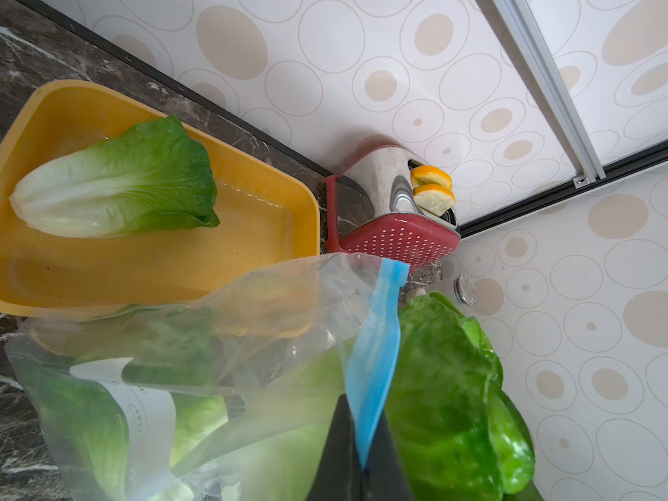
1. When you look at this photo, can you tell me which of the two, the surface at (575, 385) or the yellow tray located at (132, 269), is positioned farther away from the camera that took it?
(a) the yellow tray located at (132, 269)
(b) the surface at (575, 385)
b
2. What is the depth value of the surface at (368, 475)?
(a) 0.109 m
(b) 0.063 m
b
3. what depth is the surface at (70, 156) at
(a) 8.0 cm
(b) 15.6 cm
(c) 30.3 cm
c
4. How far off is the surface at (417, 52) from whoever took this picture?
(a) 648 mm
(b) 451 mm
b
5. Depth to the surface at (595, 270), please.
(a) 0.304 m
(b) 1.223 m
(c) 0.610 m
c
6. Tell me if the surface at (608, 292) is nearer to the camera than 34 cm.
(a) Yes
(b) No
b
